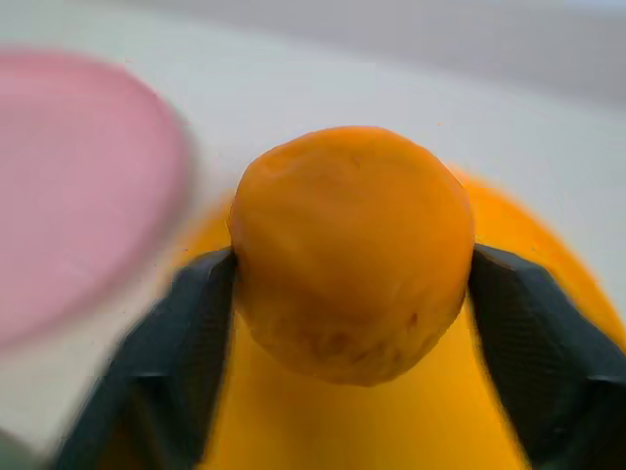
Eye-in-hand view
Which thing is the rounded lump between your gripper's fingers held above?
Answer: The lump is held above a flat, round orange-yellow plate or disc.
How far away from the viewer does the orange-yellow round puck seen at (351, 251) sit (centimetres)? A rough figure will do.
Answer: 8 cm.
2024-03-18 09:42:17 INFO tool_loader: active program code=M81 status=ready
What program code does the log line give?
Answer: The log line gives the program code as M81.
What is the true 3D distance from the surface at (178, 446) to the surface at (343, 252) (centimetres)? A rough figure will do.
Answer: 4 cm.
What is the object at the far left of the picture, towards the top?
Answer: A pink round plate or disc
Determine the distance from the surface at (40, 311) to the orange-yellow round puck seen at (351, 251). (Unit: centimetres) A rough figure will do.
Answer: 15 cm.
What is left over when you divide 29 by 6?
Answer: A remainder of 5
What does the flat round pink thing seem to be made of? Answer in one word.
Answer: Plastic
